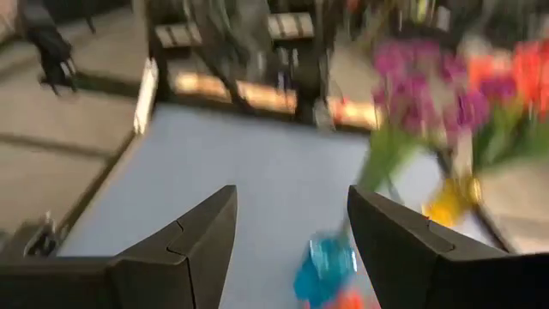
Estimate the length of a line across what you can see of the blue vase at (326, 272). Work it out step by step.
Physical size ≈ 5.9 cm
Edge pixels: (303, 263), (349, 281)
Size in the image = sqrt((349 - 303)^2 + (281 - 263)^2) = 49 px
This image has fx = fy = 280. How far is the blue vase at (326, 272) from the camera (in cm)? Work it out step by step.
Distance = focal length * physical size / size in the image = 280 * 5.9 / 49 = 33.7 cm
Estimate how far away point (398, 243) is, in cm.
7.2
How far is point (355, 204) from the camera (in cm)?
9.9
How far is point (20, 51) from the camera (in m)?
2.440
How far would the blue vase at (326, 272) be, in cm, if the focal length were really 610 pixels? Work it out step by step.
Distance = focal length * physical size / size in the image = 610 * 5.9 / 49 = 73.4 cm
